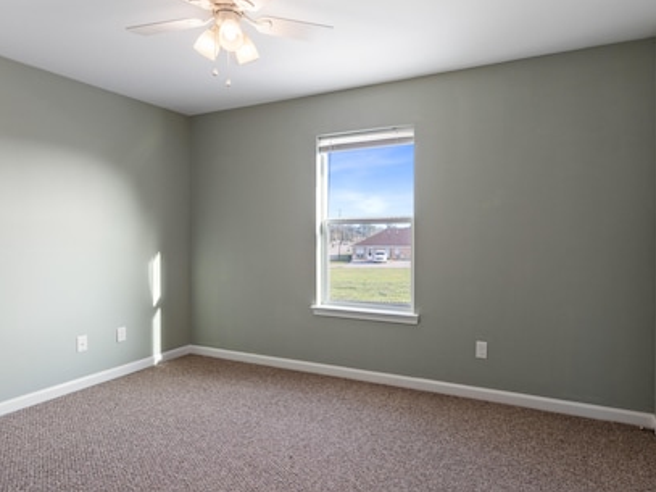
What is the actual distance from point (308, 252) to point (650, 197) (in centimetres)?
271

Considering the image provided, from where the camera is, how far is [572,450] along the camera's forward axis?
258 cm

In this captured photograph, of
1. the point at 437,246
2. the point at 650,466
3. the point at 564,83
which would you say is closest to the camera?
the point at 650,466

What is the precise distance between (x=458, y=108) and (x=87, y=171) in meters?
3.08

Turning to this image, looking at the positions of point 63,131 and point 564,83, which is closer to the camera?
point 564,83

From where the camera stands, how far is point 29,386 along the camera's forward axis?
11.7 ft

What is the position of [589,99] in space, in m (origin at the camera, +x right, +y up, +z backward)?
(1.79, 1.00, -2.94)

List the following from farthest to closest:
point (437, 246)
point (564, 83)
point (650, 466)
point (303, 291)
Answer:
point (303, 291)
point (437, 246)
point (564, 83)
point (650, 466)

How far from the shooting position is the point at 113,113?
162 inches

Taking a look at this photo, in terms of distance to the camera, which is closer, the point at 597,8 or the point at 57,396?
the point at 597,8

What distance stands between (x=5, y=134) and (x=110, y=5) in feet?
4.77

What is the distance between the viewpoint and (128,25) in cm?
283

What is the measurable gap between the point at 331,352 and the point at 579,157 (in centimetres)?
256

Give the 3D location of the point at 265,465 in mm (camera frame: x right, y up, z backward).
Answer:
(-336, -1209, -2572)

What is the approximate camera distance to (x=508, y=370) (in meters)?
3.31

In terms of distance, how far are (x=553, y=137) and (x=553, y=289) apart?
1.07 meters

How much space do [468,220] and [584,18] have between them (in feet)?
4.93

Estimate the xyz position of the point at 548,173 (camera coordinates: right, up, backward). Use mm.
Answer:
(1581, 520, -3107)

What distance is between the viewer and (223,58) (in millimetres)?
3367

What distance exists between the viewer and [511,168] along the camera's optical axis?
10.6 ft

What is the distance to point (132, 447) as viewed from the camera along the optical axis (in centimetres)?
283

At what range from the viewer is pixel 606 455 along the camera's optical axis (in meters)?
2.51
